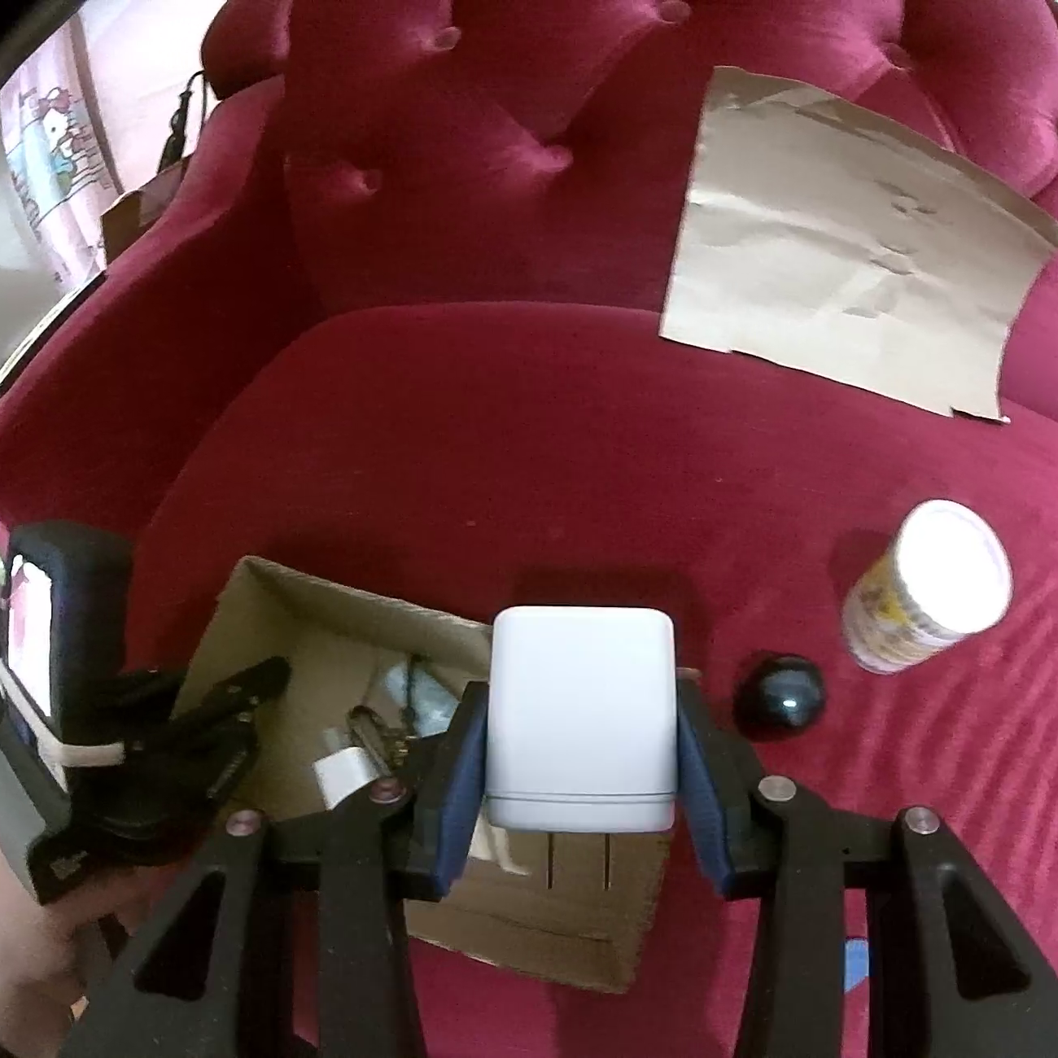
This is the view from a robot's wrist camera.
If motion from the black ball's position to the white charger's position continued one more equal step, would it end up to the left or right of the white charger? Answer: Left
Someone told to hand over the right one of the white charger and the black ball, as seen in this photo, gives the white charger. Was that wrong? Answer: Yes
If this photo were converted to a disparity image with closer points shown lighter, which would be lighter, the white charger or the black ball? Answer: The white charger
